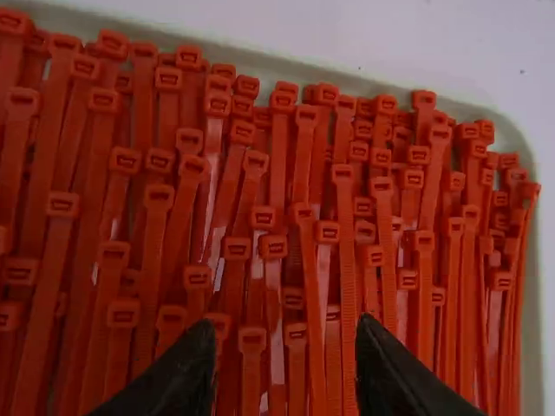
| the spot at pixel (x=175, y=133) distance from viewpoint | 118 millimetres |
| the spot at pixel (x=209, y=128) distance from viewpoint | 120 millimetres |
| direct distance the spot at pixel (x=29, y=197)–the spot at pixel (x=342, y=230) | 104 millimetres |
| depth of the spot at pixel (x=472, y=392) | 143 millimetres |
| depth of the spot at pixel (x=140, y=63) | 118 millimetres |
